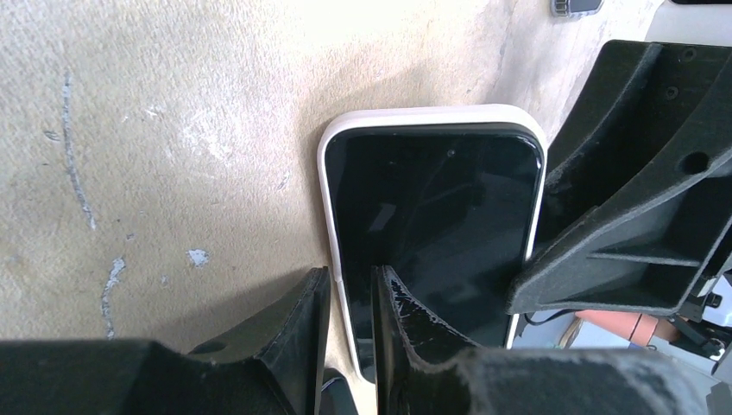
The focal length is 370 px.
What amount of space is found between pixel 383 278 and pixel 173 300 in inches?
2.57

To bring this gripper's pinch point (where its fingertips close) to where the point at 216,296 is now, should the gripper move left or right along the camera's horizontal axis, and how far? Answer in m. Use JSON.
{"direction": "left", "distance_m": 0.044}

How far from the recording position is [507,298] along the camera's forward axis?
0.460ft

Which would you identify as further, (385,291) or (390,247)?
(390,247)

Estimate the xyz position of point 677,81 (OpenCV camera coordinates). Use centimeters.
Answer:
(12.7, -5.4, 15.3)

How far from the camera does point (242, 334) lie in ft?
0.26

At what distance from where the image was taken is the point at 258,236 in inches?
4.98

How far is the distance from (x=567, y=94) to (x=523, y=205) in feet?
0.77

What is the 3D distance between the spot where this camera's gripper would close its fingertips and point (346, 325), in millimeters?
32

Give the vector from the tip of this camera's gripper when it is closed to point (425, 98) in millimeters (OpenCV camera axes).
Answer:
(33, -76, 21)

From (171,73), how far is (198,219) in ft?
0.13

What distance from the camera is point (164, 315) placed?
111 mm

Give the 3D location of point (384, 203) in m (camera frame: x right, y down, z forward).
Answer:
(0.005, -0.003, 0.131)

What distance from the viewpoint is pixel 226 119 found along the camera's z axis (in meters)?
0.10

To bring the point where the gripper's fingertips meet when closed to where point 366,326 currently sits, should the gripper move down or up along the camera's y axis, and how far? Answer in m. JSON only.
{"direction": "down", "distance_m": 0.026}

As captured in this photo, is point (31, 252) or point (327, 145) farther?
point (327, 145)

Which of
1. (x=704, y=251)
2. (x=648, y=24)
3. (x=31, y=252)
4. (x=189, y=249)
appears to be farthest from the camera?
(x=648, y=24)

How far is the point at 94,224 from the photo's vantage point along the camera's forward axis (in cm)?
8.9

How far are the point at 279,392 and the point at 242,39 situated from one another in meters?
0.09

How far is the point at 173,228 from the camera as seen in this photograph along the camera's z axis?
104mm

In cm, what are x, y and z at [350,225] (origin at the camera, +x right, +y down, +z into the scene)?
(-0.8, 0.5, 13.6)

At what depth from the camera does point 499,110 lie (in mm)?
117

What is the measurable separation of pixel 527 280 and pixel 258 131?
10.6 cm

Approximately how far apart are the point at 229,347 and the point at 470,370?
5.4 centimetres

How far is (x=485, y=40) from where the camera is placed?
18.9 cm

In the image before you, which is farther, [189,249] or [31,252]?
[189,249]

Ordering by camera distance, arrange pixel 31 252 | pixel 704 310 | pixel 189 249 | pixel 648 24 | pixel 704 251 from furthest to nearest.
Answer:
1. pixel 648 24
2. pixel 704 310
3. pixel 704 251
4. pixel 189 249
5. pixel 31 252
